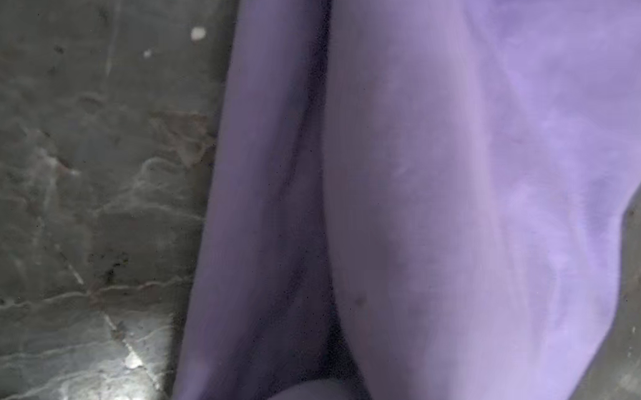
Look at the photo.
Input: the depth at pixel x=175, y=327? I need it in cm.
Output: Looks like 9.6 cm.
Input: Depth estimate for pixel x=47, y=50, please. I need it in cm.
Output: 7.3 cm, roughly.
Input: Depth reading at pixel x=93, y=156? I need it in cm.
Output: It's about 7.9 cm away.
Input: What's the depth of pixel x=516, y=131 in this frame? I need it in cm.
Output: Its depth is about 12.5 cm.
